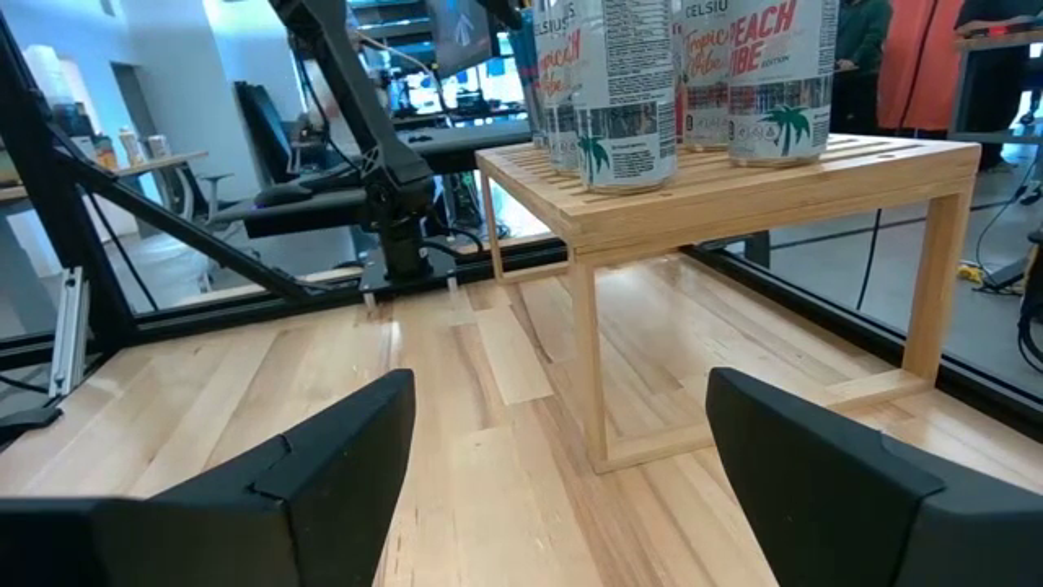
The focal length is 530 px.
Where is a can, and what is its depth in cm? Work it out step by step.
Location: (784, 30)
Edge pixels: (731, 81), (832, 84)
Size in the image = √((832 - 731)² + (84 - 81)²) = 101 px
True size ≈ 5.5 cm
Distance from the camera = focal length · true size / size in the image = 530 · 5.5 / 101 = 28.9 cm
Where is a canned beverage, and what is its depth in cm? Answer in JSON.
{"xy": [704, 33], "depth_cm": 36.9}
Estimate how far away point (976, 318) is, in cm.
210.4
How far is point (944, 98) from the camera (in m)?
3.465
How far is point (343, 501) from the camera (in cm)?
7.2
